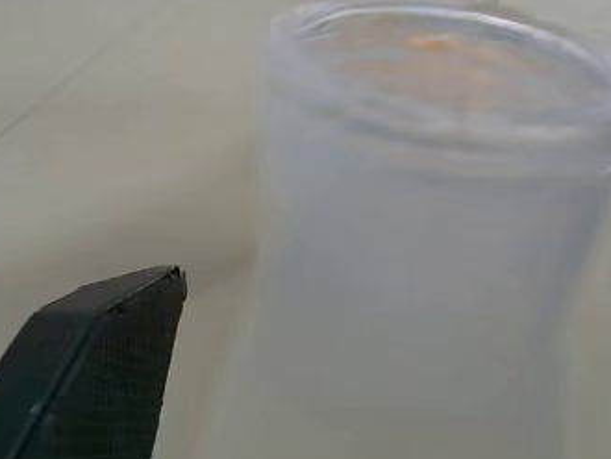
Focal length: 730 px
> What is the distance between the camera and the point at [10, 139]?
345 millimeters
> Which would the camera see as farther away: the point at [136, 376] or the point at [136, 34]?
The point at [136, 34]
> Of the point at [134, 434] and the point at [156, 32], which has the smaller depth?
The point at [134, 434]
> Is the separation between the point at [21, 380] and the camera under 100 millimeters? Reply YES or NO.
YES
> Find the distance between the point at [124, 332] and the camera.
80 millimeters
